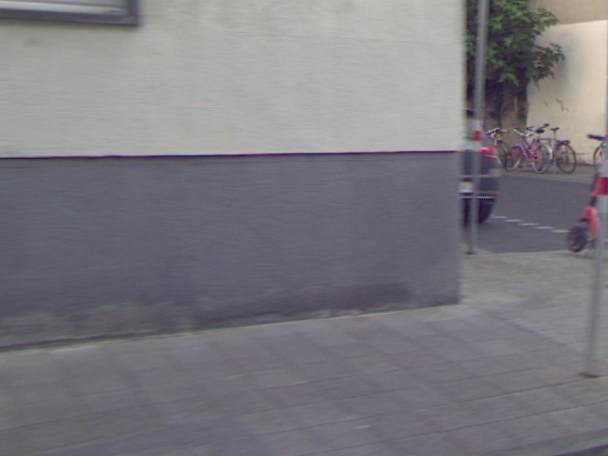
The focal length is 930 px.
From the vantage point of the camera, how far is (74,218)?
5911 millimetres

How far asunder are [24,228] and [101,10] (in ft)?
4.41

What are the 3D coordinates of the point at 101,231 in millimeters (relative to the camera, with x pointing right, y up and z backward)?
(-1233, -3, -5986)

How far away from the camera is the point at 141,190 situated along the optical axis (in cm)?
604

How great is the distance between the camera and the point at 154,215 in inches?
240

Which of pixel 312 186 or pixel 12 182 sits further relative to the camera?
pixel 312 186

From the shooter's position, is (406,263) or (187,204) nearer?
(187,204)

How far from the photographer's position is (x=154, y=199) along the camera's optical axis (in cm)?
605

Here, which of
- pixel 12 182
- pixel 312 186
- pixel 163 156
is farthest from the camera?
pixel 312 186

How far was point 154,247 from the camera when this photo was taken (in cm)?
613

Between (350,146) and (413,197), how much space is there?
67 centimetres

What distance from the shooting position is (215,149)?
6215 mm

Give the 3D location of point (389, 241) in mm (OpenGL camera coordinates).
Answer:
(634, -91, -6785)

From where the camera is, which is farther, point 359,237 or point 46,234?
point 359,237

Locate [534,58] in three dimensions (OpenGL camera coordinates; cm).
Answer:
(589, 415, -2293)

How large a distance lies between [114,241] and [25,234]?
526mm

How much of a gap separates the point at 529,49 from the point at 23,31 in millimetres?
18793

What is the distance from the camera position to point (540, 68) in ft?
77.2

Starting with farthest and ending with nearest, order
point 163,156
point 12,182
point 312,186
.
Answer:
point 312,186 → point 163,156 → point 12,182

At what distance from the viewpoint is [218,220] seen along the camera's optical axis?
627 cm

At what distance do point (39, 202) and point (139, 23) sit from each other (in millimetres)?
1214

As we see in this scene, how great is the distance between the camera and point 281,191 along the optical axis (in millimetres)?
6472

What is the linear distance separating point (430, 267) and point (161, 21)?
8.60 feet
